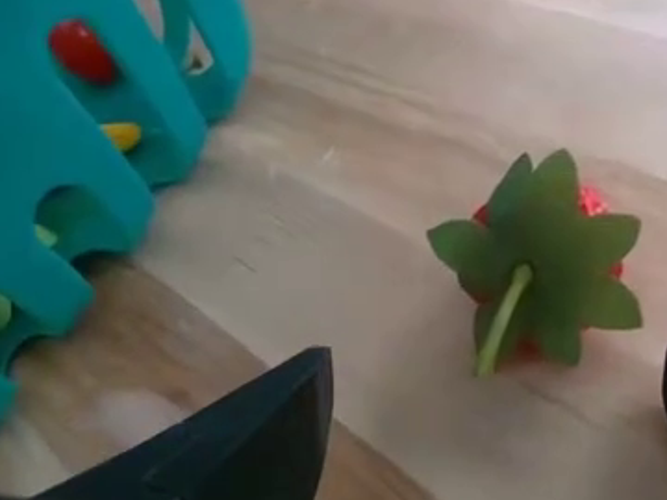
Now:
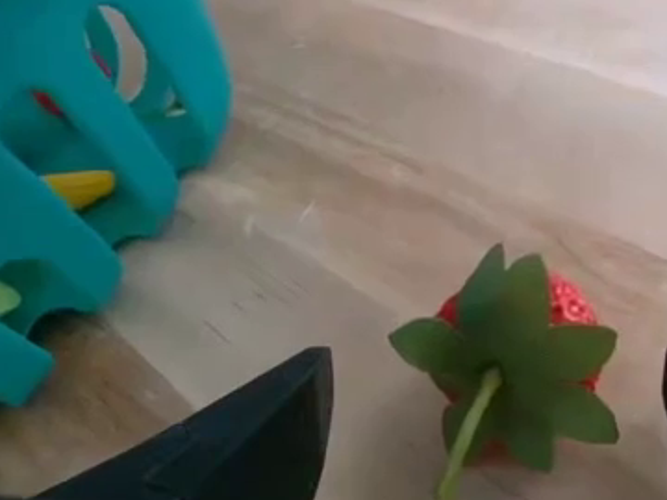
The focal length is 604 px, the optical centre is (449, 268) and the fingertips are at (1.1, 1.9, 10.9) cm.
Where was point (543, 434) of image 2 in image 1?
[571, 326]
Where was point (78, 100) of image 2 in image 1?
[120, 38]
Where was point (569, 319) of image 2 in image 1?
[594, 216]
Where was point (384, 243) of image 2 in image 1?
[403, 179]
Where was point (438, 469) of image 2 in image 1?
[471, 361]
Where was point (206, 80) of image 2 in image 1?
[229, 31]
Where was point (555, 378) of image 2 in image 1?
[583, 270]
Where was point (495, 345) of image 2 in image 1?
[525, 244]
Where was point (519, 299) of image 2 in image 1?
[548, 197]
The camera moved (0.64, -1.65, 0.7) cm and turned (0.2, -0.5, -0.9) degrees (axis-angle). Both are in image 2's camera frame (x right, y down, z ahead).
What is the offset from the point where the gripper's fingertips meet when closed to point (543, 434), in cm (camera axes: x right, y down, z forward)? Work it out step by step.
Same point in image 1: (571, 326)
Lens distortion: small
Corrected for the turn = (571, 326) rotated by (-0.2, 0.5, 0.9) degrees = (576, 330)
Disparity in y = 330 − 434 = -104 px
Pixels from centre = 330 − 268 = 62 px
Depth = (focal length × move down − pixels from centre × move ahead) ÷ disparity = (604 × (-1.65) − 62 × 0.7) ÷ (-104) = (-996.6 − 43.4) ÷ (-104) = -1040 ÷ (-104) = 10.0 cm
Right of the camera = (x − centre x) × depth ÷ focal length = (543 − 449) × 10.0 ÷ 604 = 1.6 cm
Down from the camera = (y − centre y) × depth ÷ focal length = (434 − 268) × 10.0 ÷ 604 = 2.7 cm
Offset = (right, down, depth) − fingertips = (1.6, 2.7, 10.0) − (1.1, 1.9, 10.9) = (0.5, 0.8, -0.9) cm
Between the fingers? yes
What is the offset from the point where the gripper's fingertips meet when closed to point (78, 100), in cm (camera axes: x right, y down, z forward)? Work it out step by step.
Same point in image 1: (120, 38)
Lens distortion: small
Corrected for the turn = (120, 38) rotated by (-0.2, 0.5, 0.9) degrees = (131, 36)
Disparity in y = 36 − 100 = -64 px
Pixels from centre = 36 − 268 = -232 px
Depth = (focal length × move down − pixels from centre × move ahead) ÷ disparity = (604 × (-1.65) − (-232) × 0.7) ÷ (-64) = (-996.6 − (-162.4)) ÷ (-64) = -834.2 ÷ (-64) = 13.0 cm
Right of the camera = (x − centre x) × depth ÷ focal length = (78 − 449) × 13.0 ÷ 604 = -8.0 cm
Down from the camera = (y − centre y) × depth ÷ focal length = (100 − 268) × 13.0 ÷ 604 = -3.6 cm
Offset = (right, down, depth) − fingertips = (-8.0, -3.6, 13.0) − (1.1, 1.9, 10.9) = (-9.1, -5.5, 2.1) cm
Between the fingers? no
